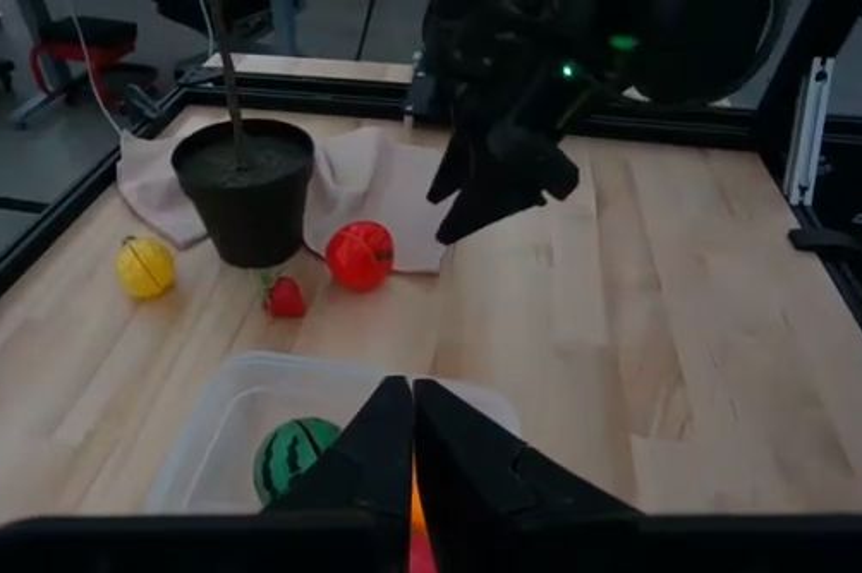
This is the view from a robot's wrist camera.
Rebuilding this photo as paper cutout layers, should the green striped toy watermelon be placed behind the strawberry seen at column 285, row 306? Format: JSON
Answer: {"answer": "no"}
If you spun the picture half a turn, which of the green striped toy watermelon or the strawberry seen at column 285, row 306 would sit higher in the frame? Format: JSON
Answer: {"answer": "the green striped toy watermelon"}
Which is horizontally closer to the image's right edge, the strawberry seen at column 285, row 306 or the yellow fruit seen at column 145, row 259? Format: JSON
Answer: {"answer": "the strawberry"}
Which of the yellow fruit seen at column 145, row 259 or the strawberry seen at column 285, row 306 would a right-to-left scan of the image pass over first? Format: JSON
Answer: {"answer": "the strawberry"}
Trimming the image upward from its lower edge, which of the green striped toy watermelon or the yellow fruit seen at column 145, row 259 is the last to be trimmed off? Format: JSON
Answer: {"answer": "the yellow fruit"}
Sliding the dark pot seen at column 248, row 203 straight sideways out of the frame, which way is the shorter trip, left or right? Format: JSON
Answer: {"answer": "left"}
